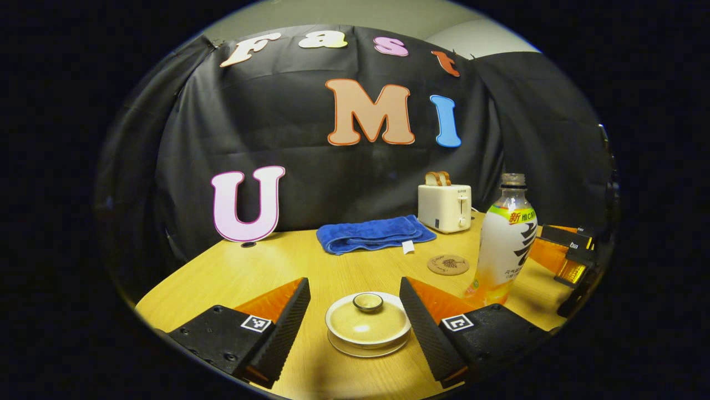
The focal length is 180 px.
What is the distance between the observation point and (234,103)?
0.519m

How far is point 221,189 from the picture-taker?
1.845 ft

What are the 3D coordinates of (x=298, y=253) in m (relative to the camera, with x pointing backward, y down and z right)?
(-0.464, 0.157, -0.161)

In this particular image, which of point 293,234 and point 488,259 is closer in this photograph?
point 488,259

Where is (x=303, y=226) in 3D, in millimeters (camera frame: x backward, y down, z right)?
(-715, 105, -220)

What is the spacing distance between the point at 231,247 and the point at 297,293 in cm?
53.4

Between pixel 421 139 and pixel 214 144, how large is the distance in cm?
93.8

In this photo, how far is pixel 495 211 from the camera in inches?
5.33

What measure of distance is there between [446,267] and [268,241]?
0.551m

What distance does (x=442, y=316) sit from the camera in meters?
0.074

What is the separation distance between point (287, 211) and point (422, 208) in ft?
1.908

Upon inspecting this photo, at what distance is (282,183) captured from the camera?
660mm

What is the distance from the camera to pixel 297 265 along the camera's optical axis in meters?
0.387

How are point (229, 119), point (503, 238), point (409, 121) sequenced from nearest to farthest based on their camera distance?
point (503, 238)
point (229, 119)
point (409, 121)

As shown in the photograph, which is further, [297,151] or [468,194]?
[297,151]

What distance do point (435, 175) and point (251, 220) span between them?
0.780 m

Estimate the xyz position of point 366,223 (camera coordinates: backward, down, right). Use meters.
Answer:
(-0.675, 0.084, 0.040)

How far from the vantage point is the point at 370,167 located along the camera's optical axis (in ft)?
2.381

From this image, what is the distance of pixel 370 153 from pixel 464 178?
57.5 cm

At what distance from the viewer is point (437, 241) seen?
0.513 metres

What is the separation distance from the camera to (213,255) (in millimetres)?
388

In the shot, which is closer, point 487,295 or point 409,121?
point 487,295

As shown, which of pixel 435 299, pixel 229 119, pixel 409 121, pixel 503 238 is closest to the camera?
pixel 435 299
